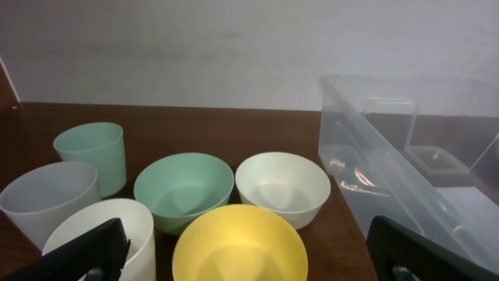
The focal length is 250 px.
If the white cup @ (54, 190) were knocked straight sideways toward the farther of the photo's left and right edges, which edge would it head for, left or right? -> Right.
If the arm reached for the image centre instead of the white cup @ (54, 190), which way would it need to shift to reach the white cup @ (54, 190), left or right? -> Left.
